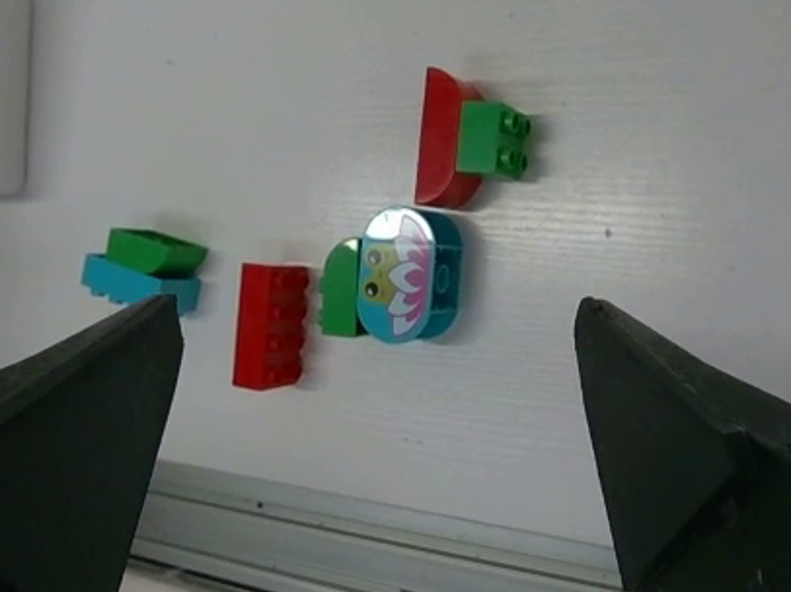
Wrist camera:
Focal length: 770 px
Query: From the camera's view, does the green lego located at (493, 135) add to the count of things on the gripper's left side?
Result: no
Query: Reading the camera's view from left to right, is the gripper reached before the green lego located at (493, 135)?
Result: yes
